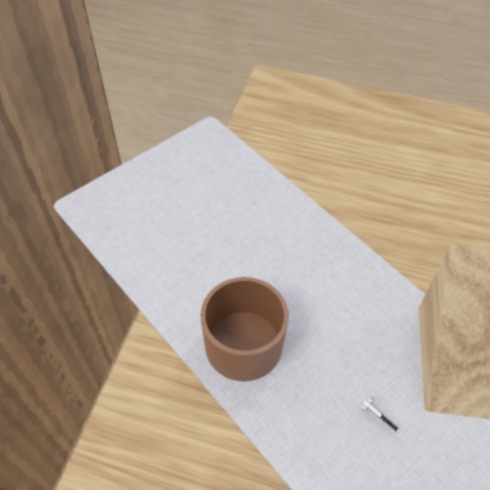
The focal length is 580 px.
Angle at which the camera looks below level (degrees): 54
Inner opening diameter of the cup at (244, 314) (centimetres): 7.0
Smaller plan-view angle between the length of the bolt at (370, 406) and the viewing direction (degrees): 46
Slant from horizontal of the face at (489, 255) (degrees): 46
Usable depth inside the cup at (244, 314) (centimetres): 5.8
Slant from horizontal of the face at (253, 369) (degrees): 88
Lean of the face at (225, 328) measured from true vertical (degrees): 90
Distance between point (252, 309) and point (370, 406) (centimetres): 14.2
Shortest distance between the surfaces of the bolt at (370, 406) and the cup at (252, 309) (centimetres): 8.5
